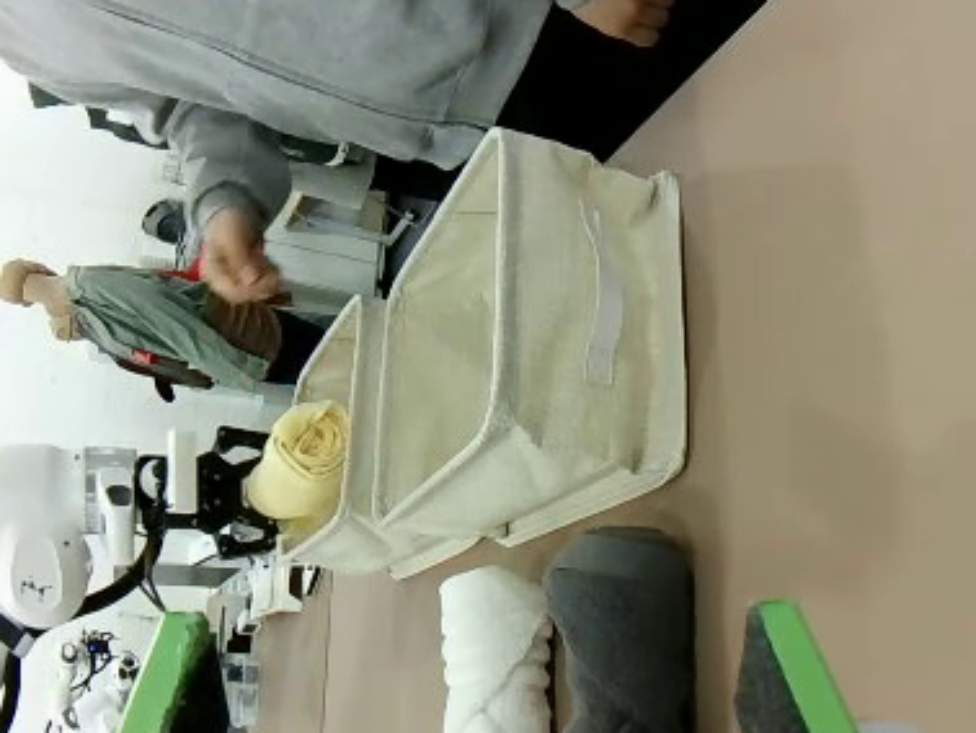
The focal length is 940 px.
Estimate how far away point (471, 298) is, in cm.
78.6
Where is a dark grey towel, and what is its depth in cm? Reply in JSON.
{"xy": [618, 587], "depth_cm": 50.8}
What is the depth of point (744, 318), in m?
0.537
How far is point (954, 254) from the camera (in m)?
0.390
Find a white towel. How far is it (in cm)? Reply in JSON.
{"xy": [499, 718], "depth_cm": 61.7}
